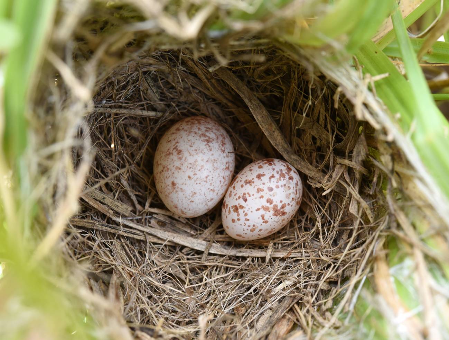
<question>How far should the jaws open to grab the large speckled egg at (193, 166), in metres? Reply in plain English.</question>
<answer>The true width of the large speckled egg at (193, 166) is 0.015 m.</answer>
